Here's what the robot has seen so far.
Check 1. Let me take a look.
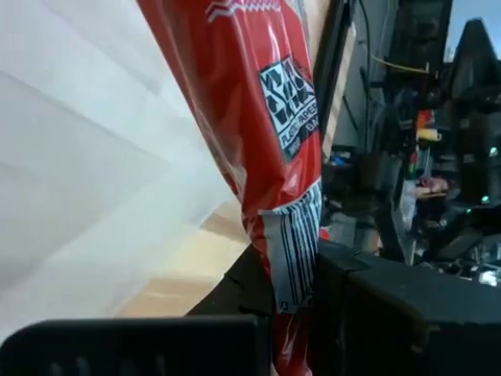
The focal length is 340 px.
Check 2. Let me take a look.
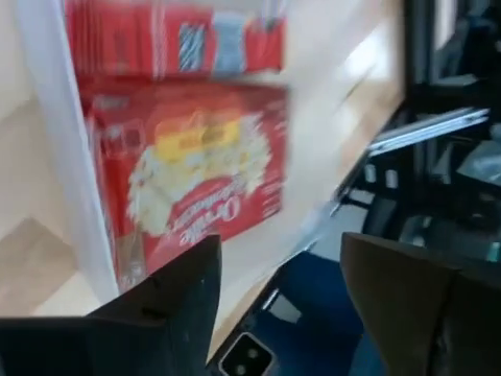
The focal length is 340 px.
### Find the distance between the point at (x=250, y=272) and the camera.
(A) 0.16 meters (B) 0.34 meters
(B)

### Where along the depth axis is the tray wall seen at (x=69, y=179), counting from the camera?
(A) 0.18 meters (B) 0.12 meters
(A)

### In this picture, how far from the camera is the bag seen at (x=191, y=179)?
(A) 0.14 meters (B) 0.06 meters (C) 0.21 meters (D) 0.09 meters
(C)

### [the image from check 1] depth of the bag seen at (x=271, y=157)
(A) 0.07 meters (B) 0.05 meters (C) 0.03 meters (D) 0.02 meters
(A)

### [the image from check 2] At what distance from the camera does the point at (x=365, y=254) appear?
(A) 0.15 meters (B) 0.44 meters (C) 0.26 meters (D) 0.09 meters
(D)

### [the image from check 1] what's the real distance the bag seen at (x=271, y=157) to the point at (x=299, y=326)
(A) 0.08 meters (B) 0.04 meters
(B)

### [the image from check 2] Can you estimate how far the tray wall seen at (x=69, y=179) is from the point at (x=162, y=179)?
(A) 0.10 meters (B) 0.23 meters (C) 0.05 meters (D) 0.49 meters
(C)

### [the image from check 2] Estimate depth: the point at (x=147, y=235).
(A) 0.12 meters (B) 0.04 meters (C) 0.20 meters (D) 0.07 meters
(C)

